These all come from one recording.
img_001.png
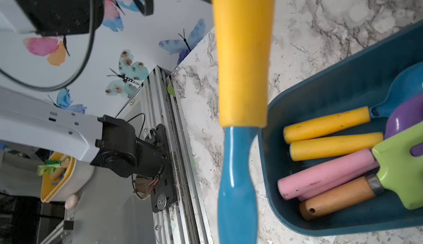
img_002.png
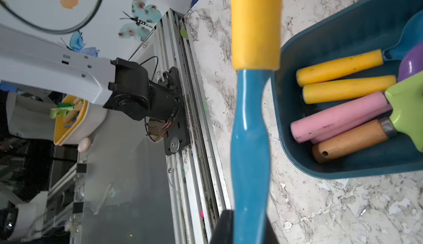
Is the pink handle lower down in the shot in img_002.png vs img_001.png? No
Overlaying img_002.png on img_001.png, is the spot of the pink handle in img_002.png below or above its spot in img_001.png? Above
